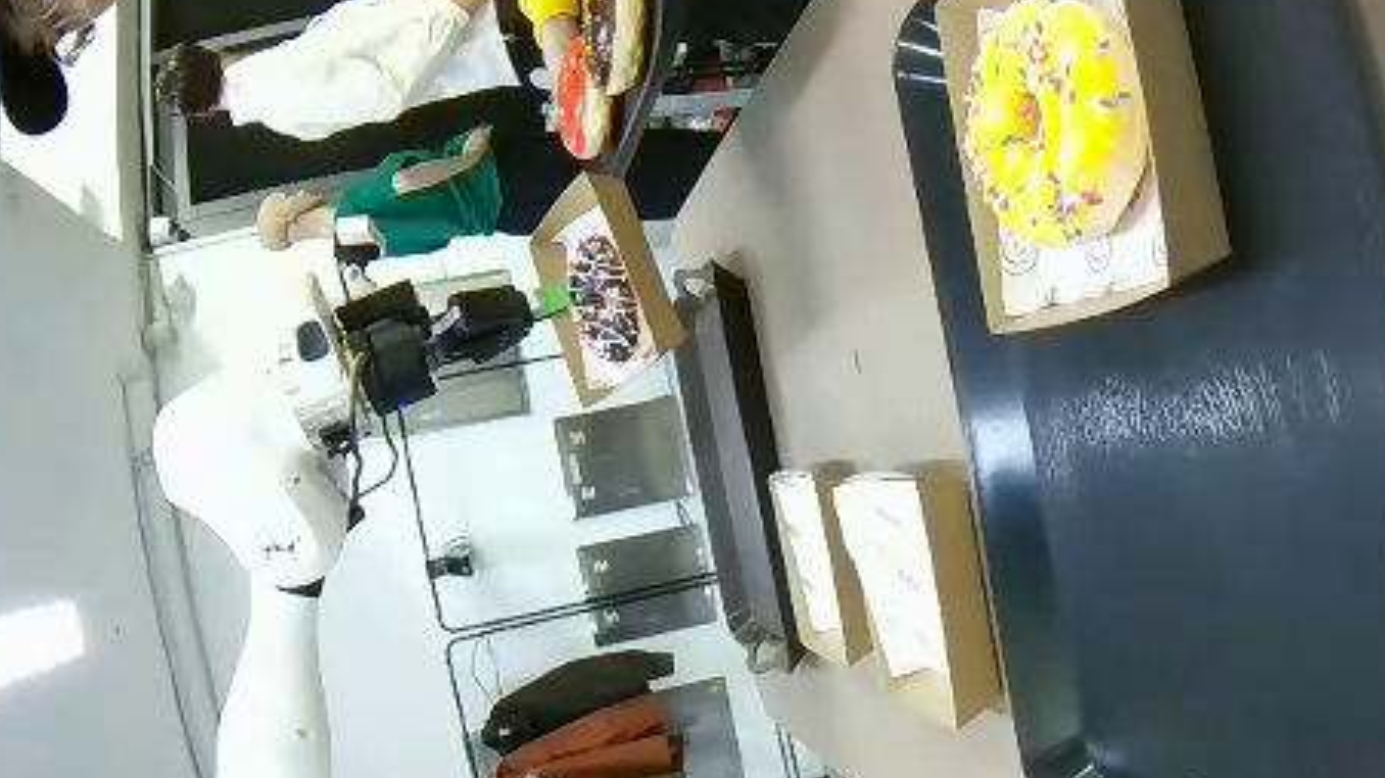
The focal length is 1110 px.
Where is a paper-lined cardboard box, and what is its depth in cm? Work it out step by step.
Pixel: (890, 549)
Endpoints: (895, 472), (958, 728)
Size in the image = sqrt((958 - 895)^2 + (728 - 472)^2) = 264 px
Actual size ≈ 15.0 cm
Depth = focal length * actual size / size in the image = 1110 * 15.0 / 264 = 63.1 cm
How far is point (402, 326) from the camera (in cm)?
76.0
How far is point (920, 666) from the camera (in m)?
0.70
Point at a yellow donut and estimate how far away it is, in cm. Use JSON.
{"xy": [1055, 136], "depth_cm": 36.2}
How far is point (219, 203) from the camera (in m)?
3.89
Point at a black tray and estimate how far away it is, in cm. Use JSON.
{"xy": [1224, 549], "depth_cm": 38.4}
